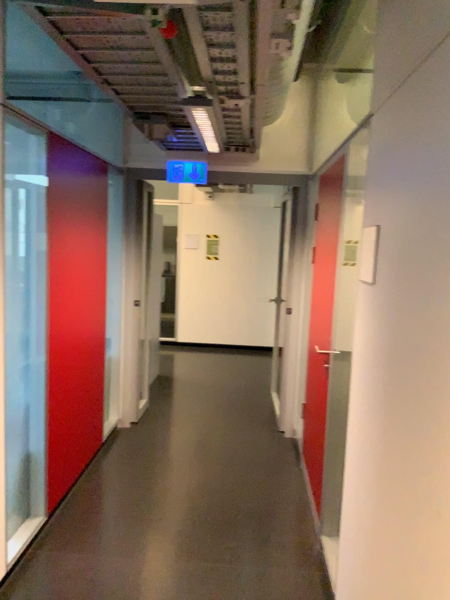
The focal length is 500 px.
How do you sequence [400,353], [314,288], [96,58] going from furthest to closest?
1. [314,288]
2. [96,58]
3. [400,353]

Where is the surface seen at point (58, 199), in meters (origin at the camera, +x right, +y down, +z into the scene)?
(-0.90, -0.51, 2.73)

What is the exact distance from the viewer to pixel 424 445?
1188 millimetres

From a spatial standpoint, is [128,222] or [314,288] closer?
[314,288]

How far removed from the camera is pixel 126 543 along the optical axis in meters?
2.66

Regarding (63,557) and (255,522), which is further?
(255,522)

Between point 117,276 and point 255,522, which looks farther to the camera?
point 117,276

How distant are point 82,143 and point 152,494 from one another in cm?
248

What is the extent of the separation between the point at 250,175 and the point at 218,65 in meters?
2.13

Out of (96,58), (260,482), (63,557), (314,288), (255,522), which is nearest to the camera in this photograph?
(96,58)

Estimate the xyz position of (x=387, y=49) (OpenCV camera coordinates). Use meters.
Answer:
(0.54, -0.81, 1.67)

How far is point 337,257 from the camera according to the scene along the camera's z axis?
2572 millimetres

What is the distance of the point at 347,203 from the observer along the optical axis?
99.0 inches

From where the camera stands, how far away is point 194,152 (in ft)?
12.5

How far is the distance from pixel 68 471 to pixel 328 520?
154 cm

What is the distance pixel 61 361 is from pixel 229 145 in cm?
178

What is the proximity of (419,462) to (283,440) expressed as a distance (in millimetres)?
2961

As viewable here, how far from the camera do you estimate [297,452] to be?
3438 mm

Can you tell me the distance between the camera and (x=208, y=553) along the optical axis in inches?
103

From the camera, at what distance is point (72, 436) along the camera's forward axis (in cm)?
308

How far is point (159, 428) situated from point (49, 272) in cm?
205

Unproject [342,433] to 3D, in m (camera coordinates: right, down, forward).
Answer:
(0.60, 0.72, 2.56)

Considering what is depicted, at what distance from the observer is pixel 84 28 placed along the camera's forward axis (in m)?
1.68
